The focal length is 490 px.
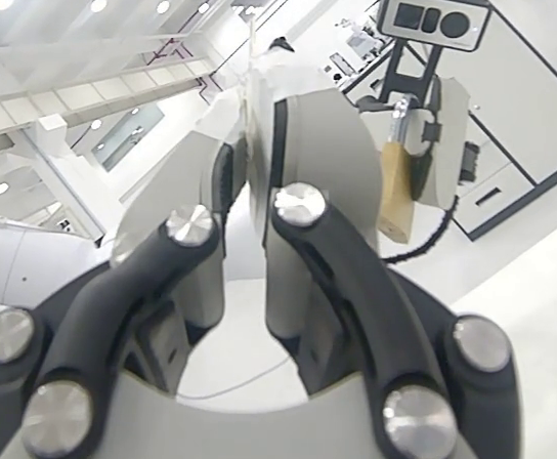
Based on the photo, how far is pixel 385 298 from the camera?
0.270ft

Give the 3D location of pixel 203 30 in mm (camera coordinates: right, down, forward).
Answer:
(-921, -2541, 5960)

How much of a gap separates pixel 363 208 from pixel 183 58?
6.498 metres

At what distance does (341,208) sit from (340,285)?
0.078 ft

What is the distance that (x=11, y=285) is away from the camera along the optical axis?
53.2 cm

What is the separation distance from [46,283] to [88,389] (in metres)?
0.522

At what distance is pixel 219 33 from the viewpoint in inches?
234.38

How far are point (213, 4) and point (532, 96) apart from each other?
4697 millimetres

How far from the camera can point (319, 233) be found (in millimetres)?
90

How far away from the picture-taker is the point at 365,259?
87 mm

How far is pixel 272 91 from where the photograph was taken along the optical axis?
0.103m

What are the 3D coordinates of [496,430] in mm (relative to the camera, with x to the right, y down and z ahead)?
(28, 26, 76)

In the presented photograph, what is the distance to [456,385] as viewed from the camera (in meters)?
0.080

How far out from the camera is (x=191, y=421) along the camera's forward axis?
0.071 meters

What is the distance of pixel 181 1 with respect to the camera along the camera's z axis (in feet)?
19.208

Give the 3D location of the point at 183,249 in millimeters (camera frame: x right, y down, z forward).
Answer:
(-16, 3, 87)

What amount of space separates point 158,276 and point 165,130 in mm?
6177

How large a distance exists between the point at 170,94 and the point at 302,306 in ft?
20.721
